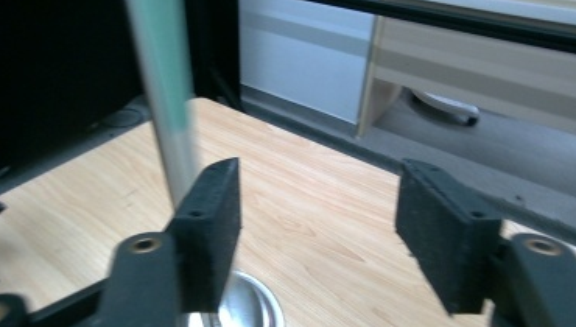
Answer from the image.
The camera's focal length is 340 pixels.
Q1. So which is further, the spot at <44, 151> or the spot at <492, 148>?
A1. The spot at <492, 148> is the more distant one.

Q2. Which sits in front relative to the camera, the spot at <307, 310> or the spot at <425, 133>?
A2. It's the spot at <307, 310>.

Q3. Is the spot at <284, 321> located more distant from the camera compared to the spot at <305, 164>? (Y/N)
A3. N

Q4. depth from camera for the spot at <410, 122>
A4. The spot at <410, 122> sits about 1.87 meters away.

